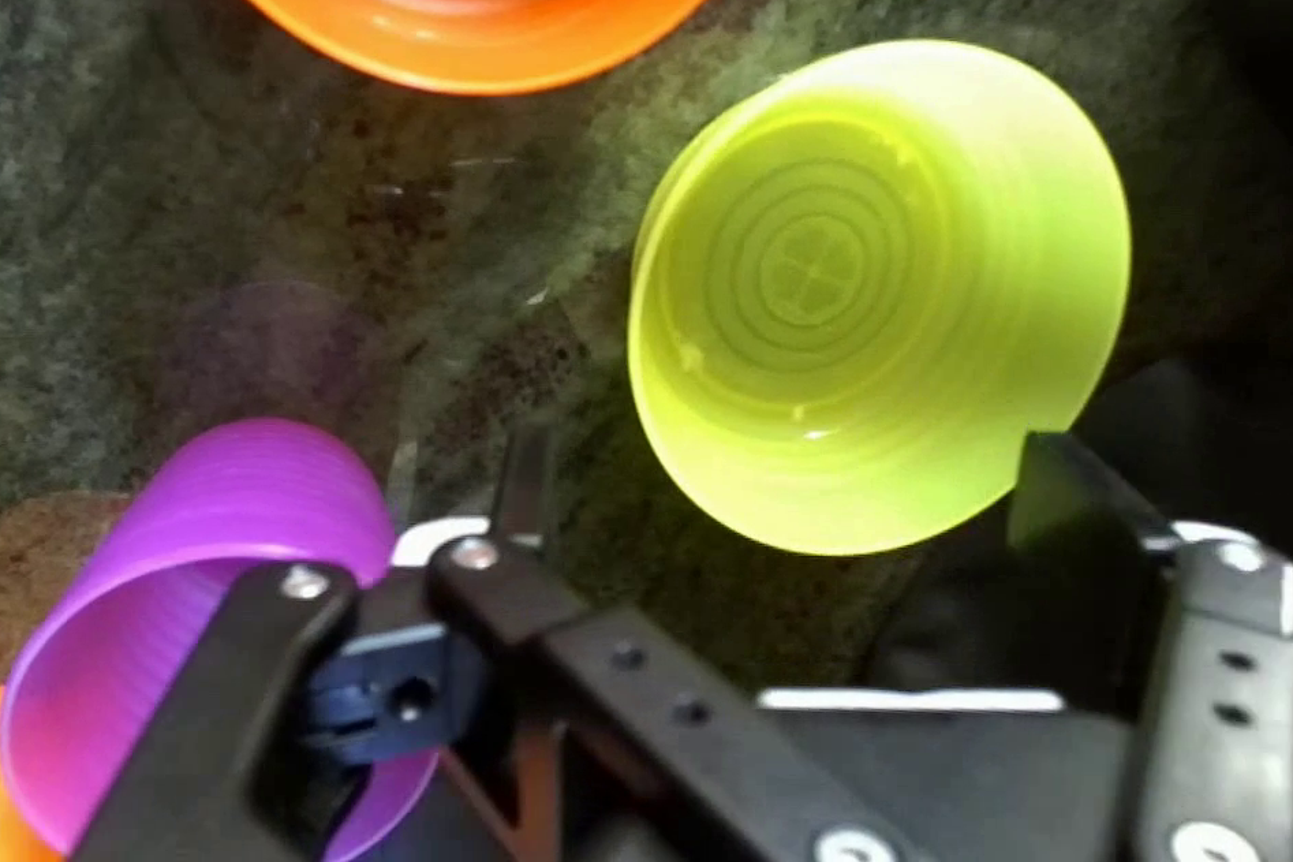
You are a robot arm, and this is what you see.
Query: Edge to edge, how wide is the yellow-green cup seen at [885, 245]? Give it in m. Number only.
Result: 0.115
Query: Which has the larger depth value, the purple cup seen at [260, 495] or the yellow-green cup seen at [885, 245]?
Result: yellow-green cup
